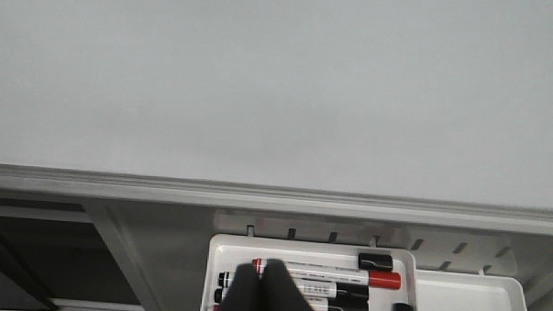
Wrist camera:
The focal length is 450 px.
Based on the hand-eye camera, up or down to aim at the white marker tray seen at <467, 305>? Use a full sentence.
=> As shown by the wrist cam, the gripper reaches the white marker tray seen at <467, 305> in aim by moving down.
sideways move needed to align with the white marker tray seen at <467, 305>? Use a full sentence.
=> The horizontal offset in the image from the tool tip to the white marker tray seen at <467, 305> is 0.211 m to the right.
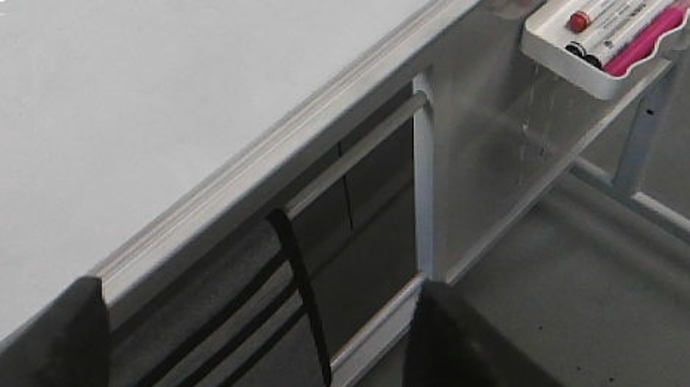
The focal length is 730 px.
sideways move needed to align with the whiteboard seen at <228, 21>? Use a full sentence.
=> The horizontal offset in the image from the tool tip to the whiteboard seen at <228, 21> is 0.011 m to the left.
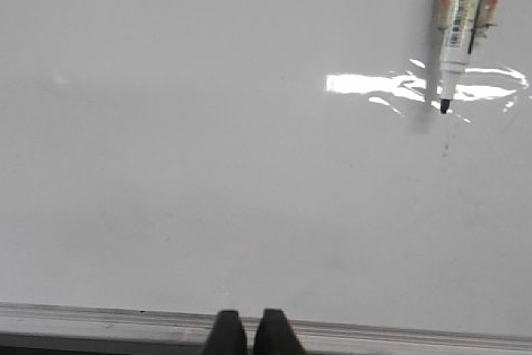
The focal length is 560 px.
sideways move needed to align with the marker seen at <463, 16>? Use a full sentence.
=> The horizontal offset in the image from the tool tip to the marker seen at <463, 16> is 0.106 m to the right.
